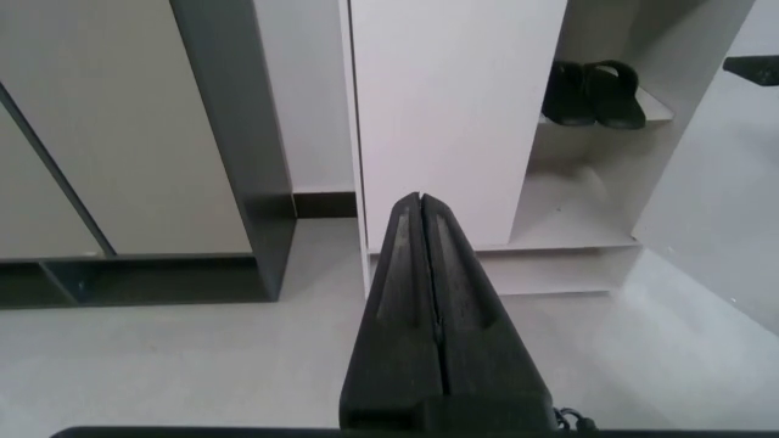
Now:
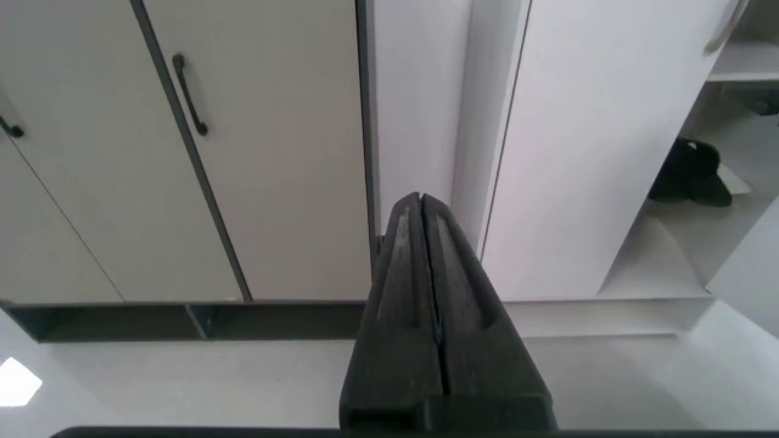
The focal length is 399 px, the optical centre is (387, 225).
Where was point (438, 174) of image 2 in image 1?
[342, 122]
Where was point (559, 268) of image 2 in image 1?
[456, 210]
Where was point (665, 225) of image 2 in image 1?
[595, 172]
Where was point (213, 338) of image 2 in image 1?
[83, 304]
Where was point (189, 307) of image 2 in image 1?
[45, 266]
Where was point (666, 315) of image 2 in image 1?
[599, 273]
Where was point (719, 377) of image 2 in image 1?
[654, 338]
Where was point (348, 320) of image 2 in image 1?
[238, 283]
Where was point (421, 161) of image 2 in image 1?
[321, 106]
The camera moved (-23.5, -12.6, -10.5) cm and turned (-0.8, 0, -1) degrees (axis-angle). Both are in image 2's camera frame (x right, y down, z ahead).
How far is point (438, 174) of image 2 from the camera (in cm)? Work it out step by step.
Same point in image 1: (342, 122)
Lens distortion: small
Corrected for the turn = (342, 122) rotated by (0.8, 0, 1) degrees = (344, 115)
Disparity in x = 344 - 438 = -94 px
Pixels from centre = 344 - 387 = -43 px
Depth = (focal length · move right - pixels from centre · move ahead) / disparity = (399 · (-23.5) - (-43) · (-10.5)) / (-94) = (-9376.5 - 451.5) / (-94) = -9828 / (-94) = 104.6 cm
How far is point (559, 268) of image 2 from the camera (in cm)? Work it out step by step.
Same point in image 1: (456, 210)
Lens distortion: small
Corrected for the turn = (456, 210) rotated by (0.8, 0, 1) degrees = (456, 206)
Disparity in x = 456 - 559 = -103 px
Pixels from centre = 456 - 387 = 69 px
Depth = (focal length · move right - pixels from centre · move ahead) / disparity = (399 · (-23.5) - 69 · (-10.5)) / (-103) = (-9376.5 - (-724.5)) / (-103) = -8652 / (-103) = 84.0 cm
